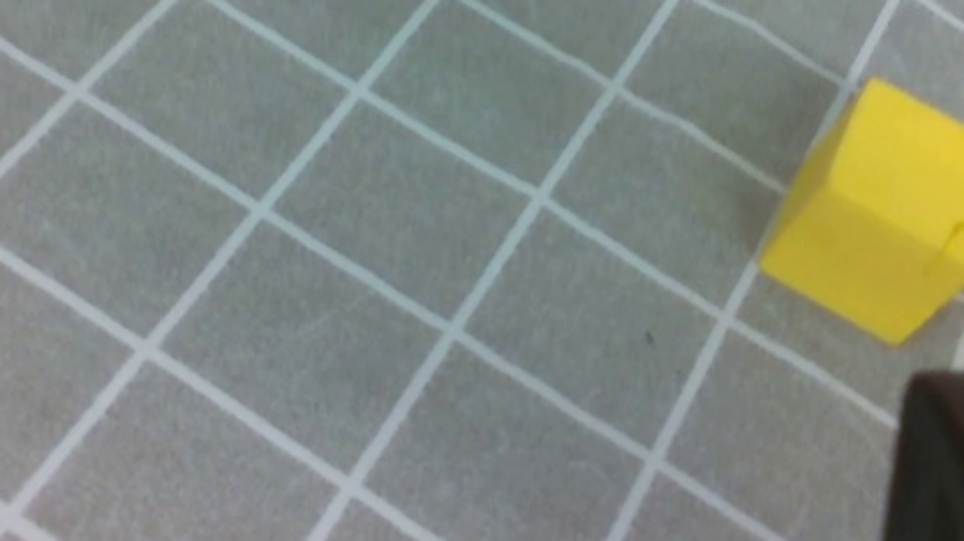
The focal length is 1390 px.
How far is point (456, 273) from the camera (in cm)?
29.5
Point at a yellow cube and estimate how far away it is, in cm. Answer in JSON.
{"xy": [886, 211], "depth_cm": 28.4}
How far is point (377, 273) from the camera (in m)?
0.292
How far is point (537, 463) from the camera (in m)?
0.277
